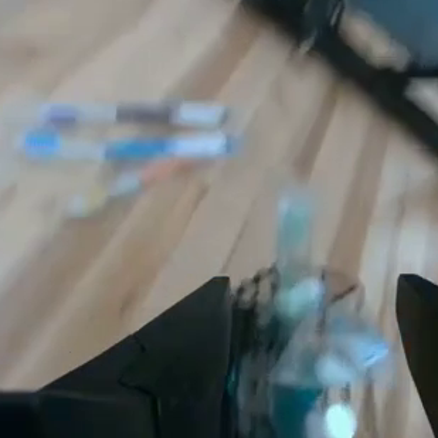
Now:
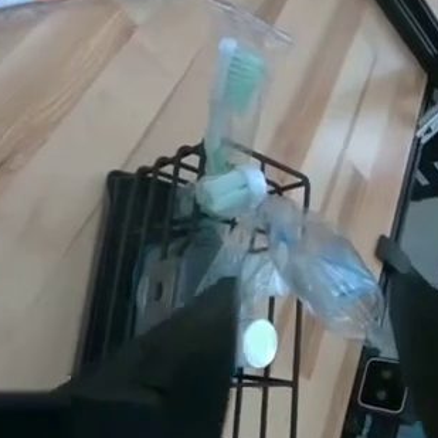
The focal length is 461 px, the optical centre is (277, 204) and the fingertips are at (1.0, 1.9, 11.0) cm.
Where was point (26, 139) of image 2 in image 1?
[141, 280]
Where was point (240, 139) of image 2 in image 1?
[301, 259]
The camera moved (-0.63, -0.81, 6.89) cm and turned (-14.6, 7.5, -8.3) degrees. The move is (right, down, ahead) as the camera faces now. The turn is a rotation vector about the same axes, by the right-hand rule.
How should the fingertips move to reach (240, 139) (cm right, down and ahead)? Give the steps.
Match in image 1: (301, 259)
Lens distortion: small
Corrected for the turn = (301, 259) rotated by (14.6, -7.5, 8.3) degrees = (241, 140)
Disparity in x = 241 - 240 = 1 px, too small to triangulate
Estimated depth: about 18.3 cm
Right of the camera = (x - centre x) * depth / focal length = (240 - 277) * 18.3 / 461 = -1.5 cm
Down from the camera = (y - centre y) * depth / focal length = (139 - 204) * 18.3 / 461 = -2.6 cm
Offset = (right, down, depth) - fingertips = (-1.5, -2.6, 18.3) - (1.0, 1.9, 11.0) = (-2.5, -4.5, 7.3) cm
Would the fingertips close on that exact spot? no
